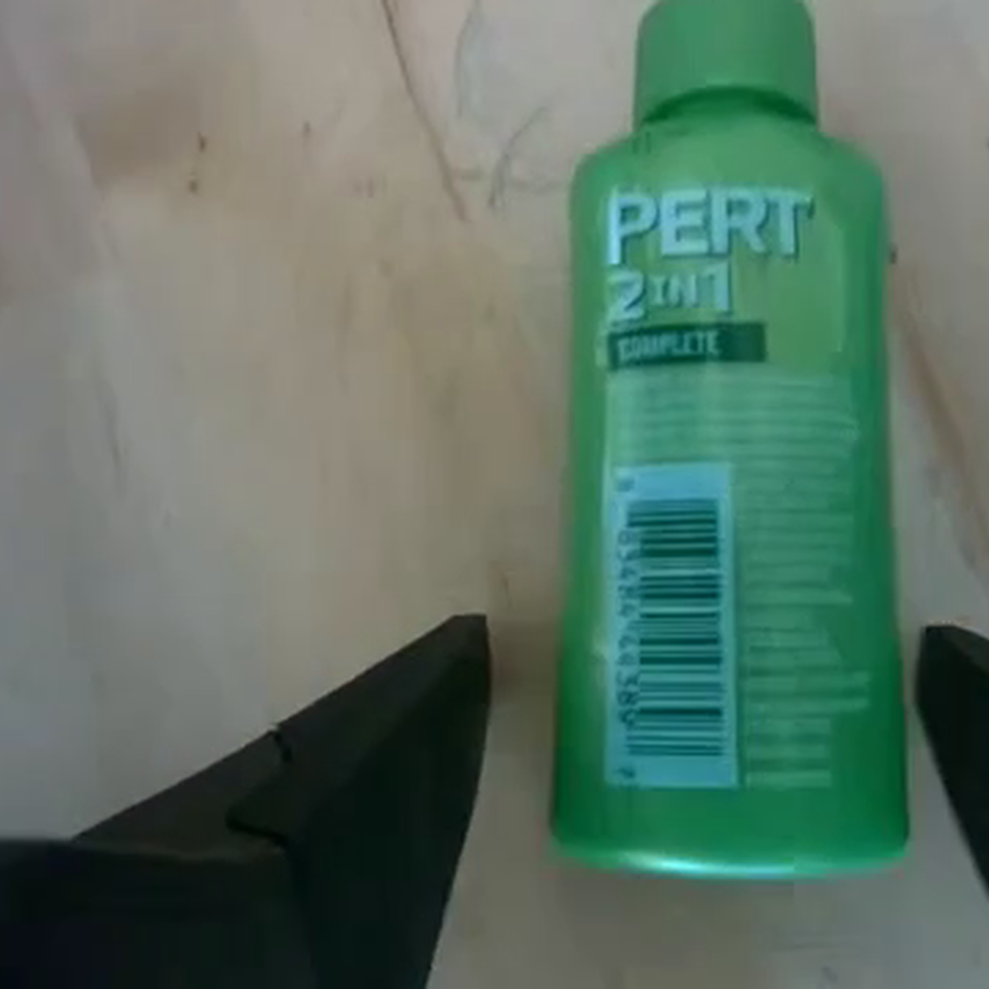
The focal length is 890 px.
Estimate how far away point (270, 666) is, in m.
0.109
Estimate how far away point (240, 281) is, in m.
0.117
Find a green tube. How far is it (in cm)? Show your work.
Pixel: (732, 690)
Edges: (572, 438), (885, 438)
Apparent size = 885 - 572 = 313 px
True size ≈ 3.2 cm
Depth = focal length × true size / apparent size = 890 × 3.2 / 313 = 9.1 cm
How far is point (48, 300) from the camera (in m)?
0.115
